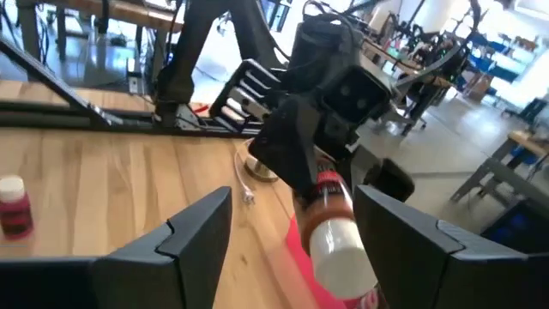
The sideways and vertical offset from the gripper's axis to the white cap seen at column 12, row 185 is 34.6 centimetres to the left and 11.1 centimetres down.
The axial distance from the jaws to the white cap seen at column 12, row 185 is 22.1 centimetres.
